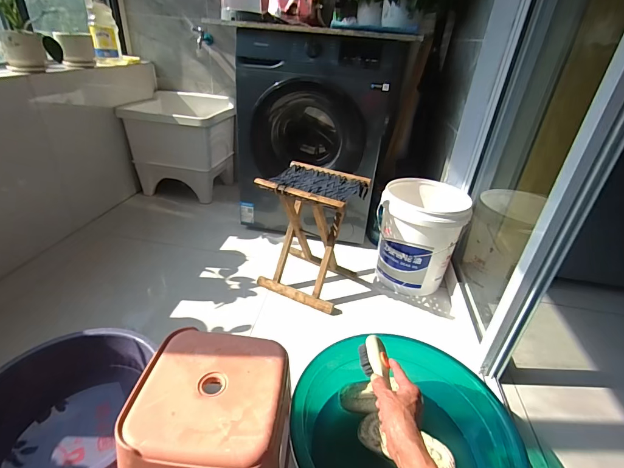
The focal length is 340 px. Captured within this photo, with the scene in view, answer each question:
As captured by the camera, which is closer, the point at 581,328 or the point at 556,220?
the point at 556,220

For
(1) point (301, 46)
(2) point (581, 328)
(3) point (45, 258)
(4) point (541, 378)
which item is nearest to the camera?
(4) point (541, 378)

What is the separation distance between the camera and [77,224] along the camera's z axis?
1.56 metres

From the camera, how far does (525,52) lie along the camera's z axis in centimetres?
105.5

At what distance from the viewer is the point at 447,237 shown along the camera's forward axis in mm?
1174

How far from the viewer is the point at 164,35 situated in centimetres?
186.1

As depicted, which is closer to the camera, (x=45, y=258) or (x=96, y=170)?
(x=45, y=258)

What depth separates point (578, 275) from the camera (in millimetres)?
1508

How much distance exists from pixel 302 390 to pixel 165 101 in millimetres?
1869

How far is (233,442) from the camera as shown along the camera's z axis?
50.7 centimetres

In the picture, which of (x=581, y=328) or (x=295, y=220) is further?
(x=581, y=328)

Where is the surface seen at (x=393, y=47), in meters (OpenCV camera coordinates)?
(0.281, -0.639, 1.171)

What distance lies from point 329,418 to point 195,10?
77.15 inches

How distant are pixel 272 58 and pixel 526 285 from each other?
3.660 feet

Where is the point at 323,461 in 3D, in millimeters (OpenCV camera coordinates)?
(25, 497, 747)

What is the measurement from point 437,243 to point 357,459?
713 millimetres

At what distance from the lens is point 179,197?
6.126 feet

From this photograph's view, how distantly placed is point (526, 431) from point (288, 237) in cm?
88.7

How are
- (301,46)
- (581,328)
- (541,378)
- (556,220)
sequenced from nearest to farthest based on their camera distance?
(556,220) → (541,378) → (301,46) → (581,328)

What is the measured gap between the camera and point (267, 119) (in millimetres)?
1375

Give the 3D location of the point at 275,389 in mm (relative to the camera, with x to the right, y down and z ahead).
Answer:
(-62, 269, 589)

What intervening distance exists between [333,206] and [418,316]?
53.2cm

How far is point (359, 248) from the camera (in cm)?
154.5
